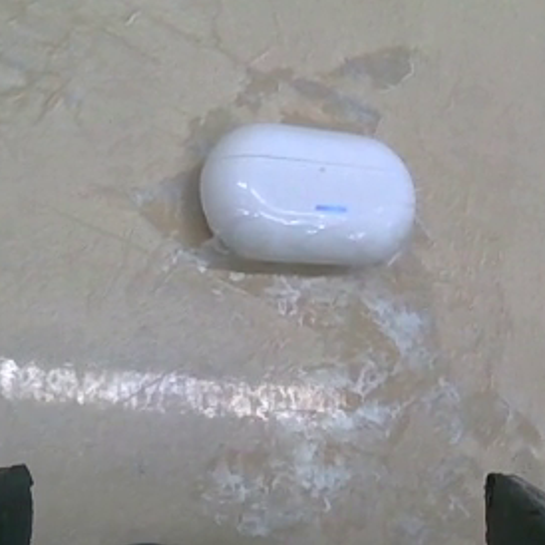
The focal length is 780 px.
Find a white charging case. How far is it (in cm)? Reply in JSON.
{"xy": [291, 193], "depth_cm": 21.4}
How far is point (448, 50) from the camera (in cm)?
27.7
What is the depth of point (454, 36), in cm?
27.9
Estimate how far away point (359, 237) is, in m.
0.225
